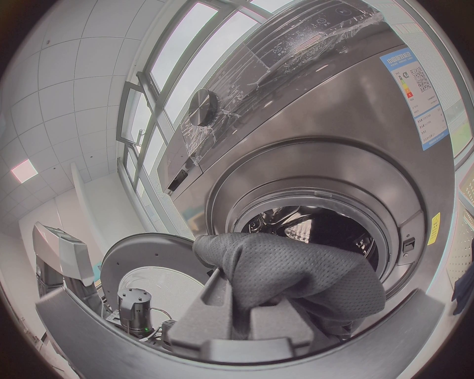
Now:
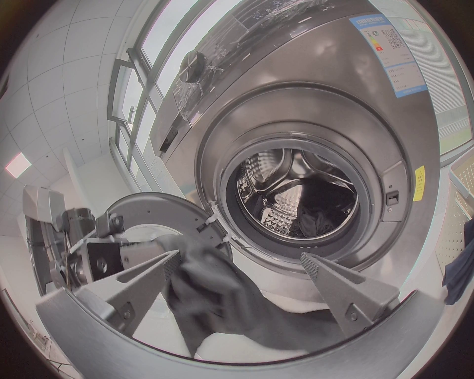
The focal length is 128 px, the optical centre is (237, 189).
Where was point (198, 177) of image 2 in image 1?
[208, 221]
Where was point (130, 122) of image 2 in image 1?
[138, 144]
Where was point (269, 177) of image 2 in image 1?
[279, 212]
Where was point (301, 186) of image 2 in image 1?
[311, 220]
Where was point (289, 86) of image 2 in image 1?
[316, 141]
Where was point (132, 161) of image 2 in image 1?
[139, 183]
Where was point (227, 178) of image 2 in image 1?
[241, 227]
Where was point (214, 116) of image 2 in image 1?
[229, 165]
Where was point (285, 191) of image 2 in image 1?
[296, 225]
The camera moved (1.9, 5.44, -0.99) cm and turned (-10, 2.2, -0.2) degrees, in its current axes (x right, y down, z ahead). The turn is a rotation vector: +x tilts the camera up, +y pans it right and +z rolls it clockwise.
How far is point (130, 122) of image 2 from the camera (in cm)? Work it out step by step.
Match in image 1: (138, 144)
Lens distortion: too large to triangulate
Depth by eye ≈ 174.4 cm
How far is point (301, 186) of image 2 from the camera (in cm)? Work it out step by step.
Match in image 1: (311, 220)
Lens distortion: too large to triangulate
Depth by eye ≈ 48.3 cm
